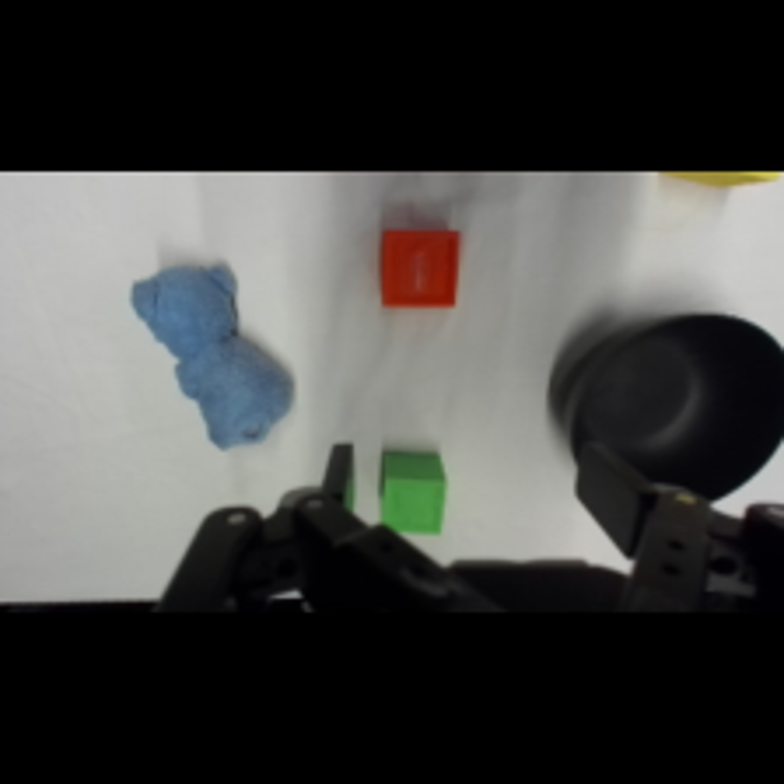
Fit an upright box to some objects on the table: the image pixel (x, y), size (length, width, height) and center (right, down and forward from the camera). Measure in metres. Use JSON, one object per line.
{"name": "blue teddy bear", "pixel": [239, 393], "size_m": [0.144, 0.071, 0.066], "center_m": [-0.142, -0.032, 0.354]}
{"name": "green cube", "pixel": [414, 488], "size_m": [0.061, 0.056, 0.052], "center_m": [0.019, 0.093, 0.404]}

